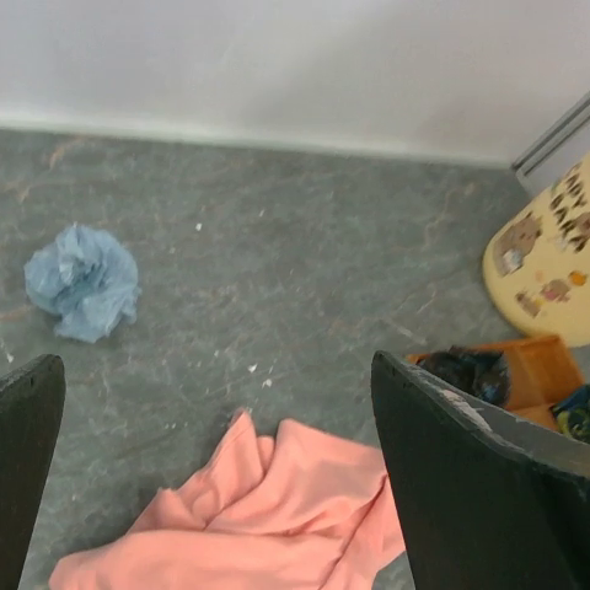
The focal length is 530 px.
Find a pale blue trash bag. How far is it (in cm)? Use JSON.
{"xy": [81, 273], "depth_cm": 53.8}
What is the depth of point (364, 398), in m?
0.646
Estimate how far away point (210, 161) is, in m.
0.761
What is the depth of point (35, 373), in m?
0.125
